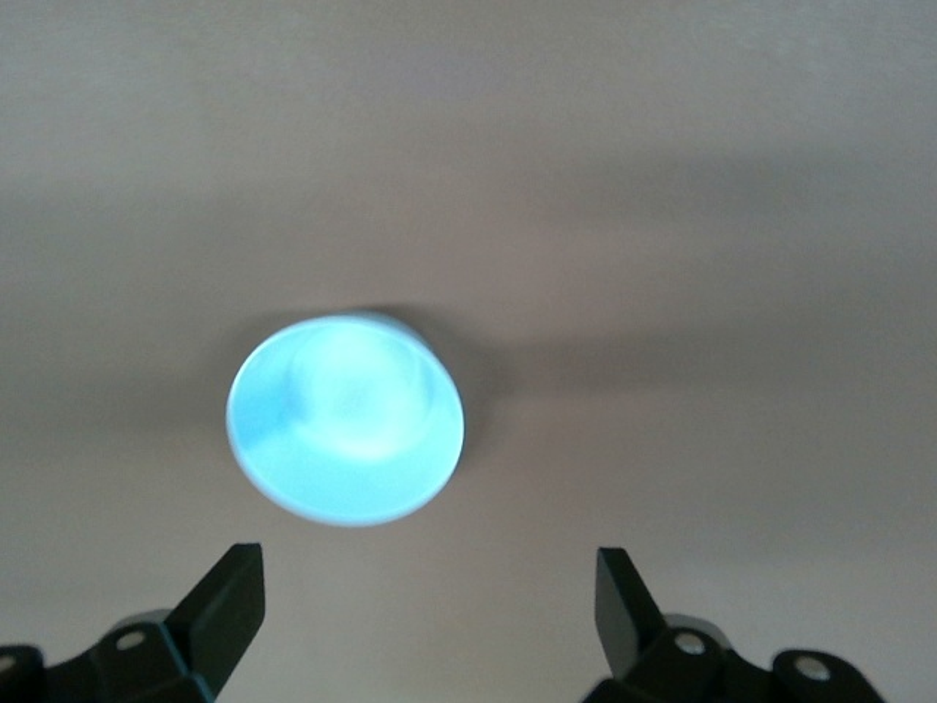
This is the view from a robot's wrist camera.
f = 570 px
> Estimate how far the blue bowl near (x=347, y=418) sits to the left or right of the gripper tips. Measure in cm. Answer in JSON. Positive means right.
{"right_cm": -6.1}
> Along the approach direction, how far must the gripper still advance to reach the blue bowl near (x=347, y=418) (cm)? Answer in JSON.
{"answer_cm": 17.4}
